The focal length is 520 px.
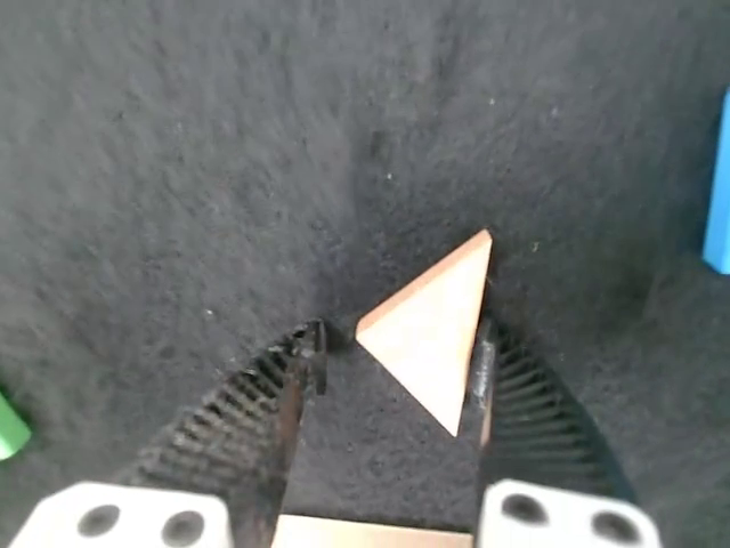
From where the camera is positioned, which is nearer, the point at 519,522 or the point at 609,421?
the point at 519,522

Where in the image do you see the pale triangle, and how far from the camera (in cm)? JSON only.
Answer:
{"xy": [439, 331], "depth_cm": 11.6}

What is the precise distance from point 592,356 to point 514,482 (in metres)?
0.055

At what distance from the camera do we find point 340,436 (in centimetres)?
13.9

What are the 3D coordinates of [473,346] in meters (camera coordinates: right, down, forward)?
(0.026, 0.018, 0.117)

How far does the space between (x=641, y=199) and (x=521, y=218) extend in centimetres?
2.4

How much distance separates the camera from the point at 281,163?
4.25 inches

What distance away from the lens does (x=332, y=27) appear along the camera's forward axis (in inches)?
3.80

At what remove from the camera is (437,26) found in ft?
0.313

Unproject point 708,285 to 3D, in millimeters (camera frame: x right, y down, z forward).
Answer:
(77, 4, 114)

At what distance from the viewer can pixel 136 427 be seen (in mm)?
141

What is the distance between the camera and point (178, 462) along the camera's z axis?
8.4 cm

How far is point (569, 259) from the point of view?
0.372ft

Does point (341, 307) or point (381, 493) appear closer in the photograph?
point (341, 307)

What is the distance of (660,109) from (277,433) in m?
0.094

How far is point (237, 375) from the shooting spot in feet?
0.342

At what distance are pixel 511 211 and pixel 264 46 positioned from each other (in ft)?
0.195
